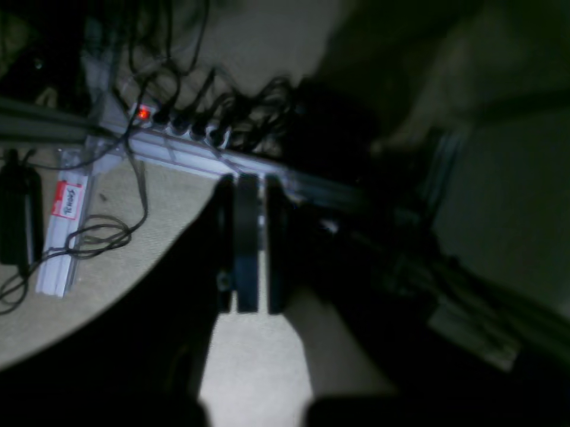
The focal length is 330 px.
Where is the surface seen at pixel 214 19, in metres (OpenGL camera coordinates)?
(-0.173, 0.469, -0.771)

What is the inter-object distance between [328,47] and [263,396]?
39.09 inches

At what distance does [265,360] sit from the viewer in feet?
3.10

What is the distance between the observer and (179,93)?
782mm

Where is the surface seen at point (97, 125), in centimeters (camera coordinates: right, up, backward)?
(-42.2, 19.8, -69.2)

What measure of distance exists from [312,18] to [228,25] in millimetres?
209

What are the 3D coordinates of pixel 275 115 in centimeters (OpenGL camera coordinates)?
(-2.7, 24.7, -82.3)

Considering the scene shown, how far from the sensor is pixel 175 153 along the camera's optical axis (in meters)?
0.76

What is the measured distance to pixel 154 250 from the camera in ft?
2.81

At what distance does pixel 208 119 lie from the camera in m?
0.77

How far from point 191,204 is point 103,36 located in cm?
42.5

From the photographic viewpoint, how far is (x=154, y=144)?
0.75 metres

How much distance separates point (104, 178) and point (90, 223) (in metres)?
0.12

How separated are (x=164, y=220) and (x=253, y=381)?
53.9 centimetres

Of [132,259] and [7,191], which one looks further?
[132,259]

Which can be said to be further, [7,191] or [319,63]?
[319,63]

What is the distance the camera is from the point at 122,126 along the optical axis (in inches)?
28.61

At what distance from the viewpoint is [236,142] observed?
2.627 feet

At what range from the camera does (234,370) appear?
36.59 inches

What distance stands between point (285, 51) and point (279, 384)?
0.93 metres

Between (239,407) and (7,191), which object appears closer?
(7,191)
